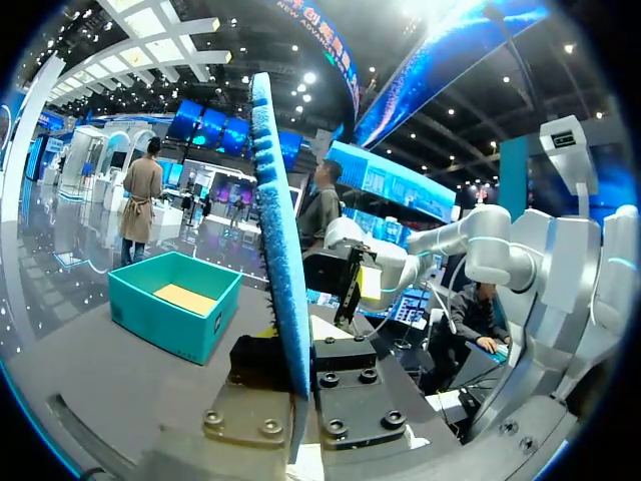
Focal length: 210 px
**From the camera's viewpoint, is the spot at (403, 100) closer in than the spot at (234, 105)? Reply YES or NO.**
YES.

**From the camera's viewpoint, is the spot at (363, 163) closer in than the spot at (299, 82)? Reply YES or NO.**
YES.

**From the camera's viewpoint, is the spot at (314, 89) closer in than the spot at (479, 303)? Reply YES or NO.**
NO.

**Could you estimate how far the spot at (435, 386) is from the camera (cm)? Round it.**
115 centimeters.

